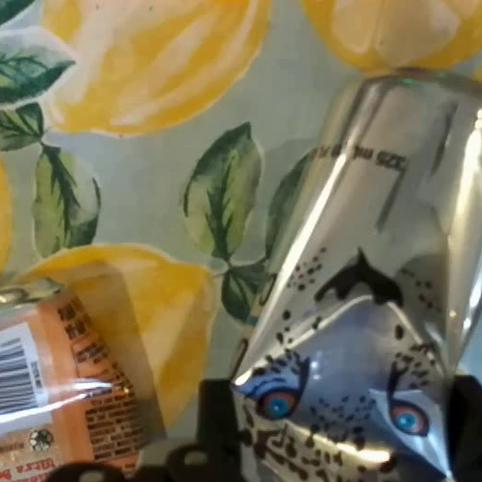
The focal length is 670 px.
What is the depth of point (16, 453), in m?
0.191
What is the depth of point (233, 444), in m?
0.134
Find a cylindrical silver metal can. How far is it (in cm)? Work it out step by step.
Location: (428, 154)
Edge pixels: (267, 278), (468, 338)
Size in pixels = √((468 − 267)² + (338 − 278)²) = 210 px
Actual size ≈ 4.8 cm
Distance from the camera = focal length × actual size ÷ size in pixels = 670 × 4.8 ÷ 210 = 15.3 cm
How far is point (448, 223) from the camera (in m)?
0.149
